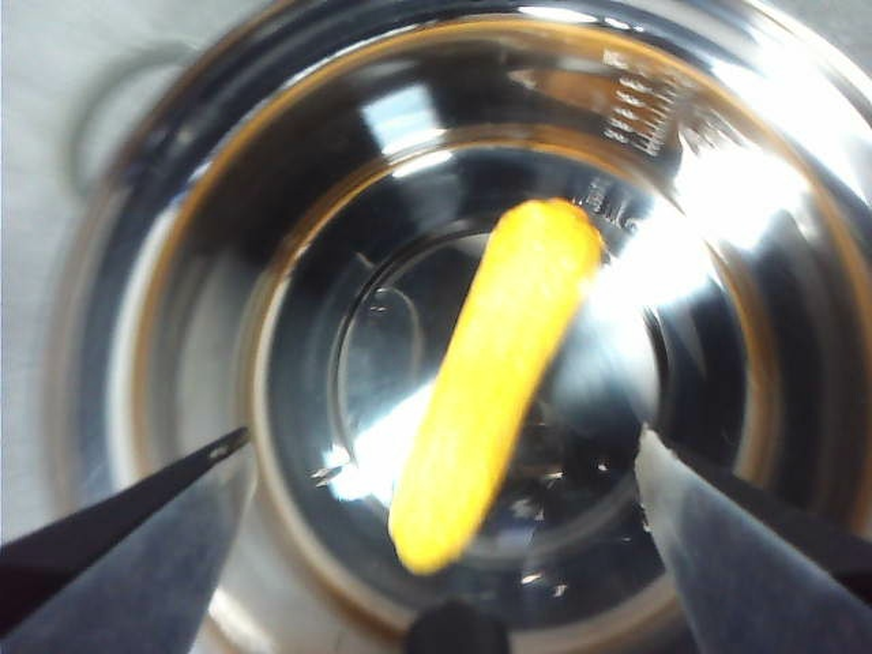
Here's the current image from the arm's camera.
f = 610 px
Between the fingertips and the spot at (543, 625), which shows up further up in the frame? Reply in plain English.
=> In the frame, the fingertips appear further up.
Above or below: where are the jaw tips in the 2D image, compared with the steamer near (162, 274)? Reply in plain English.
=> In the 2D image, the jaw tips are below the steamer near (162, 274).
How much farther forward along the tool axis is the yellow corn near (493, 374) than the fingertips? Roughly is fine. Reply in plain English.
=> The gripper's remaining advance to be level with the yellow corn near (493, 374) is 68 mm.
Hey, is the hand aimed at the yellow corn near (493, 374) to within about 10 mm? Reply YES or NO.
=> NO.
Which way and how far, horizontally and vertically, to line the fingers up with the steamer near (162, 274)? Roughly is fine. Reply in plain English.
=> You point straight at the steamer near (162, 274) after moving 86 mm left and 19 mm up.
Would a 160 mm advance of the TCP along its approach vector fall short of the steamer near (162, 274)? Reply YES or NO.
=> NO.
